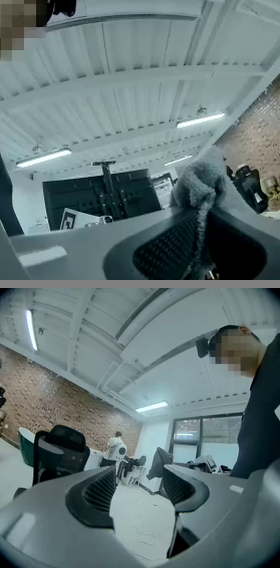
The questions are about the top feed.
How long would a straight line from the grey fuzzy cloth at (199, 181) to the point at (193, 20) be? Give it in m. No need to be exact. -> 1.67 m
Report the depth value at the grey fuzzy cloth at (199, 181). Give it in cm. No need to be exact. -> 10 cm
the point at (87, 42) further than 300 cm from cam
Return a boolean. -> false
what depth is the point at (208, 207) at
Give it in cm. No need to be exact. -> 9 cm
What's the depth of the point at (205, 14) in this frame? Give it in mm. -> 1333 mm
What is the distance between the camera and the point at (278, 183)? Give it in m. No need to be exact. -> 2.29 m
